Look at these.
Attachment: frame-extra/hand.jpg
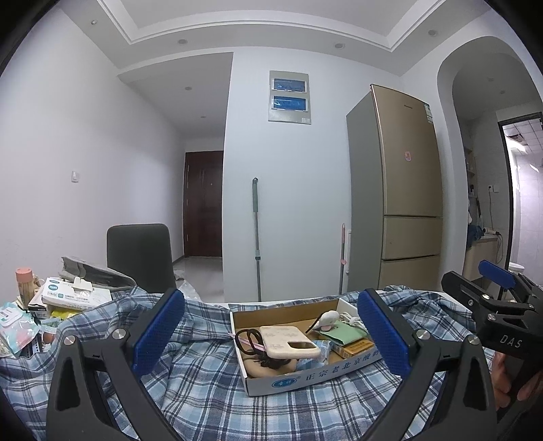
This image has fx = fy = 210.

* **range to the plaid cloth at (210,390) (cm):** 20.3
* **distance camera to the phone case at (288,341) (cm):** 27.3
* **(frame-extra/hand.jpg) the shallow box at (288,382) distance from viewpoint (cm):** 20.7
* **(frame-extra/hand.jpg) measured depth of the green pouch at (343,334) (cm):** 30.1
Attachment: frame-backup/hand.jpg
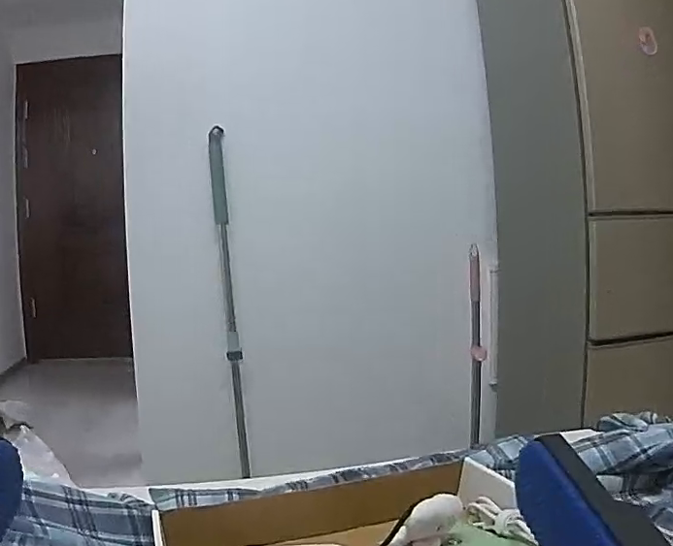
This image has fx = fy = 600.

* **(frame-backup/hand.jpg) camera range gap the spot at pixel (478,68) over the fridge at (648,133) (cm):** 44.5
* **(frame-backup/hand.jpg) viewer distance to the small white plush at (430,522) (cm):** 33.2
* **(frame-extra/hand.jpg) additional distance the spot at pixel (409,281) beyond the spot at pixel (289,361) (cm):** 79.6
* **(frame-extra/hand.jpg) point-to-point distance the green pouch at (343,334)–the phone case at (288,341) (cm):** 9.9
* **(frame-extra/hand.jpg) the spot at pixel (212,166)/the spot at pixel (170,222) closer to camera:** spot at pixel (170,222)
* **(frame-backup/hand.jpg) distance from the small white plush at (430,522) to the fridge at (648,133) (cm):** 104.0
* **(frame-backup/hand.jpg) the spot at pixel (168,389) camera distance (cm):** 143.1
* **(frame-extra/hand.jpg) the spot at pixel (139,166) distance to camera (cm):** 218.8
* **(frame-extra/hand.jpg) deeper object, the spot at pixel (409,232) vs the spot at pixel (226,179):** spot at pixel (226,179)
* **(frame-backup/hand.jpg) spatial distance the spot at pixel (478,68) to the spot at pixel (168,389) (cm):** 117.2
